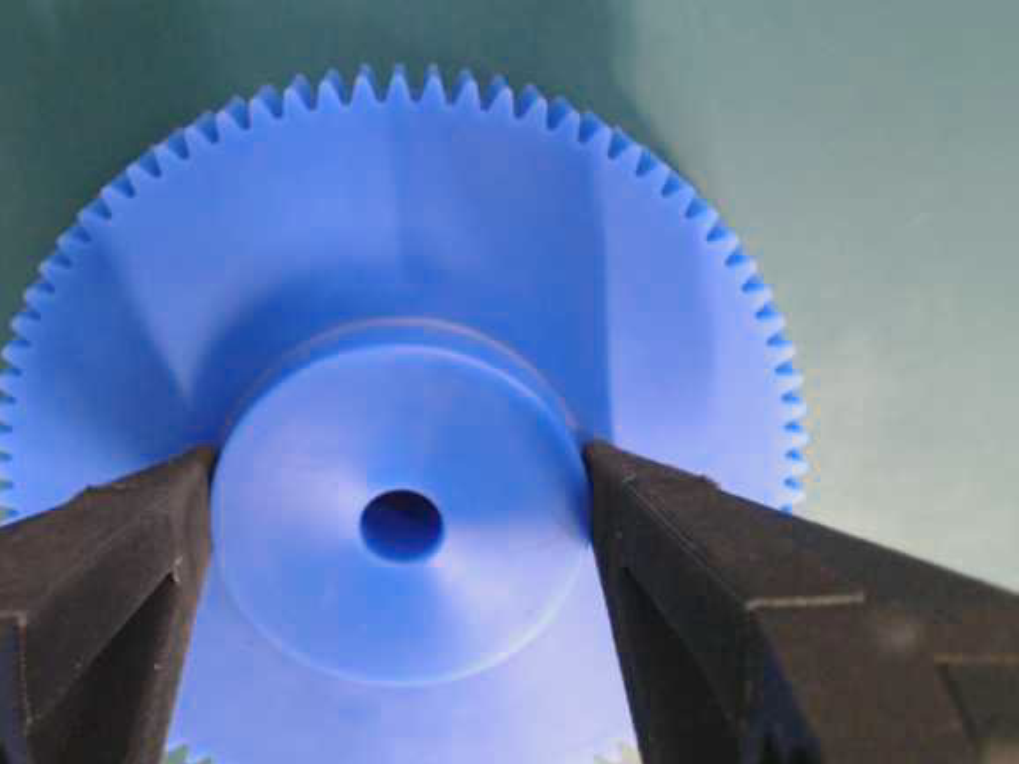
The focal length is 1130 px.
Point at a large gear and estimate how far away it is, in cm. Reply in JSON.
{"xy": [390, 293], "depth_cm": 16.1}
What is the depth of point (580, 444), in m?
0.17
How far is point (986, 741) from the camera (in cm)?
8.1
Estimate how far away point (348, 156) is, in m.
0.15
